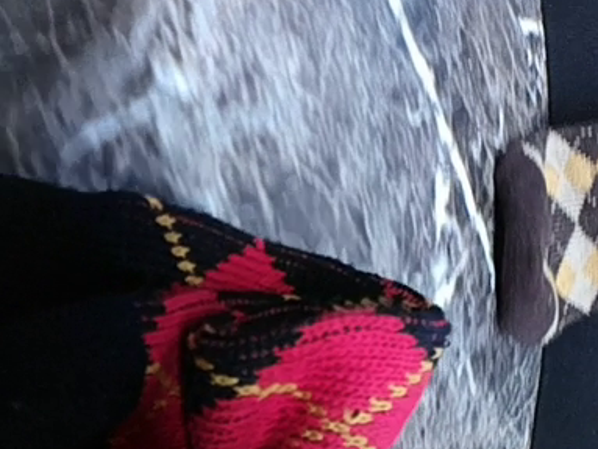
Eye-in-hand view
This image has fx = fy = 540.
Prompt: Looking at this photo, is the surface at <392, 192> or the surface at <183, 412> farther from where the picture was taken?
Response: Probably the surface at <392, 192>.

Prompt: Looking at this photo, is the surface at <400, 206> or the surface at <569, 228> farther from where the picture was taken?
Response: Probably the surface at <569, 228>.

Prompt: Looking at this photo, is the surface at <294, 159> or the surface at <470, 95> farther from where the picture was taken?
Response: Probably the surface at <470, 95>.

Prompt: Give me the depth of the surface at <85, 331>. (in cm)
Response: 6.4 cm, roughly.

